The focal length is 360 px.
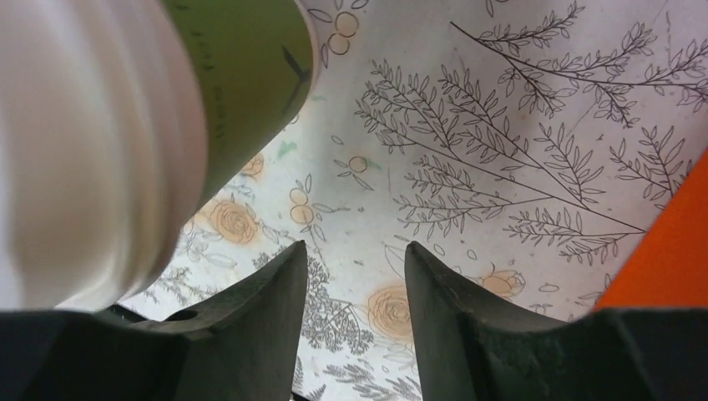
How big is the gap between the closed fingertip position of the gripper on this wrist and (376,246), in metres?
0.037

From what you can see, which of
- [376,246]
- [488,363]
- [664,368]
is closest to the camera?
[664,368]

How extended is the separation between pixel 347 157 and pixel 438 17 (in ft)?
0.224

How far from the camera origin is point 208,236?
0.210 meters

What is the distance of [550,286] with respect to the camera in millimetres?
171

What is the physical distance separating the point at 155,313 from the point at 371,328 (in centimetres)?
15.8

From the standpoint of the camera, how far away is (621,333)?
1.25 inches

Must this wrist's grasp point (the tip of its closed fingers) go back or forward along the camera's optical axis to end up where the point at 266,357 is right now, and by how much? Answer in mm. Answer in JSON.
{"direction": "back", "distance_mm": 64}

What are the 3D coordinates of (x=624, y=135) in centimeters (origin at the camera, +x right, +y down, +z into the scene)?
(10.2, -2.6, 13.6)

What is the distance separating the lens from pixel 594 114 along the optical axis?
0.136 metres

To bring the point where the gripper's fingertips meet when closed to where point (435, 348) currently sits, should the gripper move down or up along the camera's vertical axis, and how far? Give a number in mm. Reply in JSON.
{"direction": "down", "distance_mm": 18}

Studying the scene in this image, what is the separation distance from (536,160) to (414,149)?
0.050 meters

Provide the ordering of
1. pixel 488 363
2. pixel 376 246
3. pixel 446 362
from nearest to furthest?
pixel 488 363, pixel 446 362, pixel 376 246

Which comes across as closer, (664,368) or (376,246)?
(664,368)

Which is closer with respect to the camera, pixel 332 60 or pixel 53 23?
pixel 53 23

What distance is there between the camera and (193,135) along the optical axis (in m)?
0.063

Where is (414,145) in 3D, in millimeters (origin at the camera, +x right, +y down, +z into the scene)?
(25, -26, 158)

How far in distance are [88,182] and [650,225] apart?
0.614 feet

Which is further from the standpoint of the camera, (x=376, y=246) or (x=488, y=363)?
(x=376, y=246)

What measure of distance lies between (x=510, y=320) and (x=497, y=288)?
0.119 m

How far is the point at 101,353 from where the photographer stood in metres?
0.036

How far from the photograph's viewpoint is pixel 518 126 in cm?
14.4

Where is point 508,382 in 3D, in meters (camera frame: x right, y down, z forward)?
(0.023, 0.026, 0.053)

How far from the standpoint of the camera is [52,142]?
0.148 ft

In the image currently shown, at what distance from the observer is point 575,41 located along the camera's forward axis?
0.127 meters

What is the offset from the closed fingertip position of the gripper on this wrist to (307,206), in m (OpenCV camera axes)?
(-0.025, -0.017, 0.035)

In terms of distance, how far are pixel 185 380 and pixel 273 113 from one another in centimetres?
7.8
